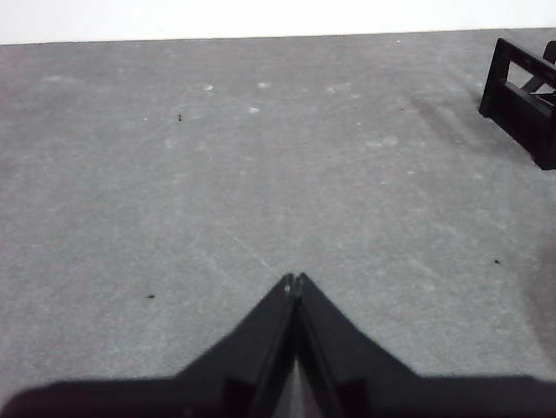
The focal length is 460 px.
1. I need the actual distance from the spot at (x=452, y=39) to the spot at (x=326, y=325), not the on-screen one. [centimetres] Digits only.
71.8
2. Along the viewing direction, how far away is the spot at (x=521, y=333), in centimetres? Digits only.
25.8
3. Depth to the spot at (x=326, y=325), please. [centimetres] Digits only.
9.7
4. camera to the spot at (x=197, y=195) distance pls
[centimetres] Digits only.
36.8
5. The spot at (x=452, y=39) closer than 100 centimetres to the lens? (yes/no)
yes
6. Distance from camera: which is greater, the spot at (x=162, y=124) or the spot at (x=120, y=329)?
spot at (x=162, y=124)
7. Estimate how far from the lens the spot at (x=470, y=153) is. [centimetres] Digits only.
41.8
